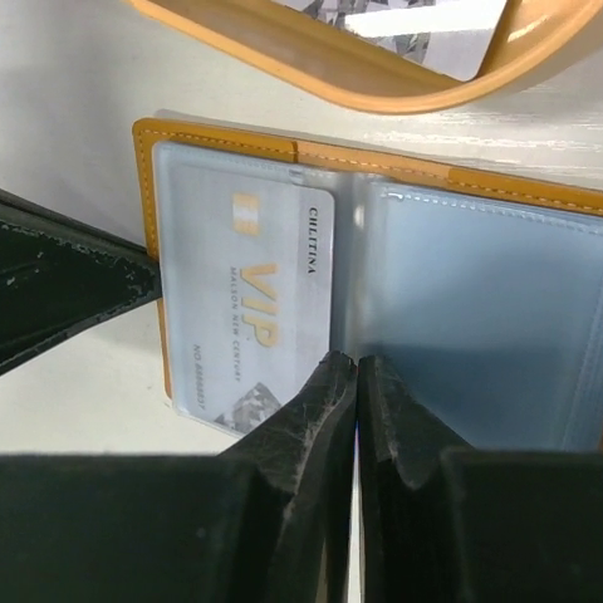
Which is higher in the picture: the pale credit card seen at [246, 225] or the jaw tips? In the picture, the pale credit card seen at [246, 225] appears higher than the jaw tips.
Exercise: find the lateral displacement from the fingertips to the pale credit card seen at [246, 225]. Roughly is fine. To be in line with the pale credit card seen at [246, 225], the fingertips should slide 3cm left.
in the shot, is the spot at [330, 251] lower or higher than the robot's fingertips In the shot, the spot at [330, 251] appears higher than the robot's fingertips.
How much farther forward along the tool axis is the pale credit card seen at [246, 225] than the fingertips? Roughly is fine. Ignoring sideways offset, the pale credit card seen at [246, 225] is ahead of the fingertips along the gripper's pointing direction by 3cm.
